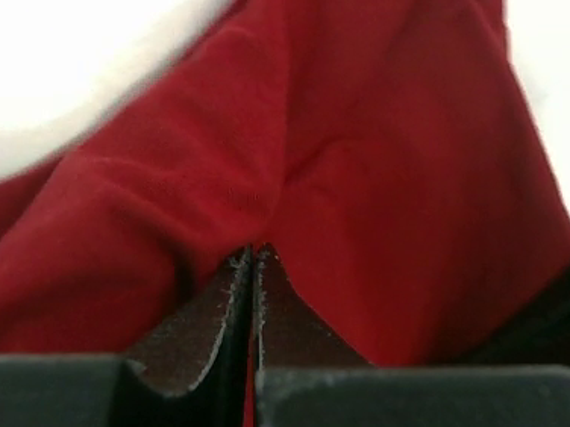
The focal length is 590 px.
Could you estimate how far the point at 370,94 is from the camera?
0.594 ft

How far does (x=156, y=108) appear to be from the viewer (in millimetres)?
140

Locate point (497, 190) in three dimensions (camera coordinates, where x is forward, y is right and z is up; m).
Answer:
(0.201, 0.072, 0.008)

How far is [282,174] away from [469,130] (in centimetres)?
7.3

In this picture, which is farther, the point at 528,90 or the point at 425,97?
the point at 528,90

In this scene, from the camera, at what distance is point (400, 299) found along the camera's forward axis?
195 mm

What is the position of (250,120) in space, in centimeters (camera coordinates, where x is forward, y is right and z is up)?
(14.8, -0.9, 2.4)

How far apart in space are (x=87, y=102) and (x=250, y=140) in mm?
42

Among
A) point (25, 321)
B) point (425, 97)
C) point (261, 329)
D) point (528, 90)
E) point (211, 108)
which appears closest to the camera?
point (261, 329)

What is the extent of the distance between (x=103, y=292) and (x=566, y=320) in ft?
0.360

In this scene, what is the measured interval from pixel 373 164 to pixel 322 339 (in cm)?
10.4

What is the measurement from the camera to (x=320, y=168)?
7.01 inches

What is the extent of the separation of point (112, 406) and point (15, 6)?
0.125 metres

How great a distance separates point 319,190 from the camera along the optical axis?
17.8cm

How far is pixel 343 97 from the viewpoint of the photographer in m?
0.175

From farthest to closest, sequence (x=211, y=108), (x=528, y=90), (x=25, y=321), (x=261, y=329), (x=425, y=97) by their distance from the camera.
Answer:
(x=528, y=90) > (x=425, y=97) > (x=211, y=108) > (x=25, y=321) > (x=261, y=329)

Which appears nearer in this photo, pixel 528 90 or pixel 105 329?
pixel 105 329

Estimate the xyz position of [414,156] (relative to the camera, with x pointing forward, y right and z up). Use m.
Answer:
(0.190, 0.042, 0.018)

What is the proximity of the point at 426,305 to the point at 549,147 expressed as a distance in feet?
0.318

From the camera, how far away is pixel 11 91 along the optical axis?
0.136 meters

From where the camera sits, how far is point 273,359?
82 mm

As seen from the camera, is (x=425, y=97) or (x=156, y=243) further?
(x=425, y=97)

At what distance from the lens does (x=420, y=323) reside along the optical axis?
0.199 m
